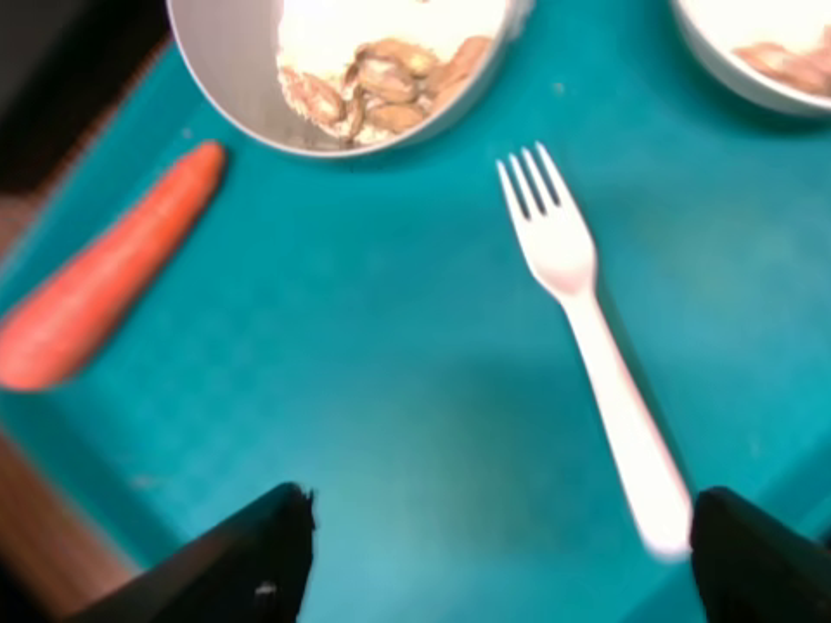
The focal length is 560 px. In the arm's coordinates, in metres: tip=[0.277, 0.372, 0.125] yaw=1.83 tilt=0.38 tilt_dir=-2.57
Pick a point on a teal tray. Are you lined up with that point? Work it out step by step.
Teal tray: at (338, 357)
Going straight down, the gripper lands at: (541, 378)
Error right in the image: about -0.084 m
Error up in the image: about 0.007 m
Image right, in the arm's axes = (cos(yaw), sin(yaw)) = (cos(1.83), sin(1.83)) = (-0.256, 0.967)
Image up, in the arm's axes = (-sin(yaw), cos(yaw)) = (-0.967, -0.256)
Move = error right * image right + error up * image up = -0.084 * (-0.256, 0.967) + 0.007 * (-0.967, -0.256) = (0.015, -0.083) m
Target = tip + move = (0.277, 0.372) + (0.015, -0.083) = (0.292, 0.289) m
Distance to move = sqrt(0.015^2 + (-0.083)^2) = 0.084 m
Lined up (within 0.02 m)? 0.084 >= 0.02, so no
